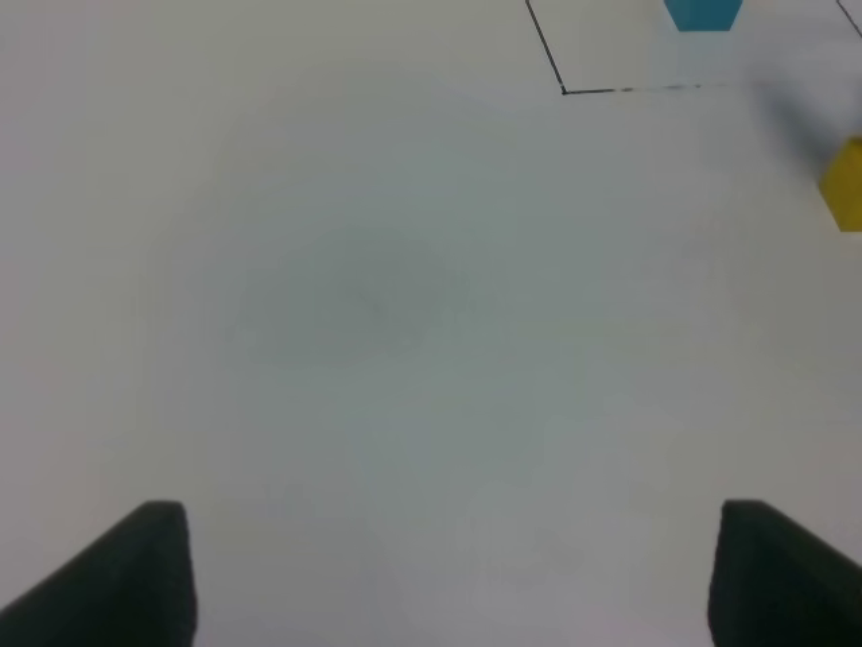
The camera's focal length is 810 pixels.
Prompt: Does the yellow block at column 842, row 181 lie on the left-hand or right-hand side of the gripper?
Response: right

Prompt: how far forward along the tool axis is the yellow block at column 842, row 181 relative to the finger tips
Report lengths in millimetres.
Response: about 359 millimetres

